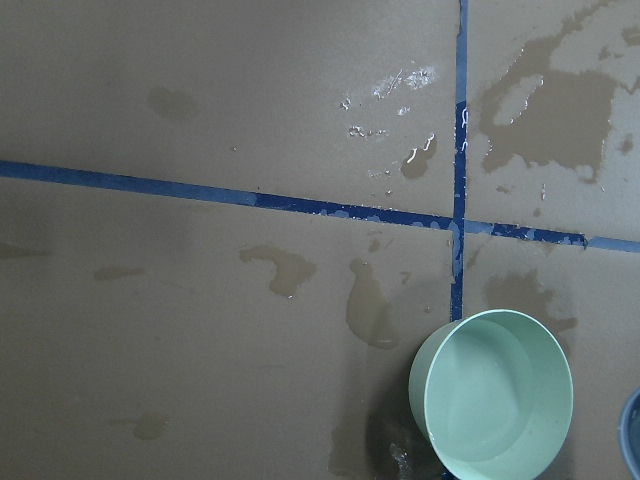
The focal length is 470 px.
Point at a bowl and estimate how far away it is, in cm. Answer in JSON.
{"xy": [492, 387], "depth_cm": 35.3}
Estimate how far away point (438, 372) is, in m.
0.341
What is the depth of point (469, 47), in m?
0.385
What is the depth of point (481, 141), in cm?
38.1
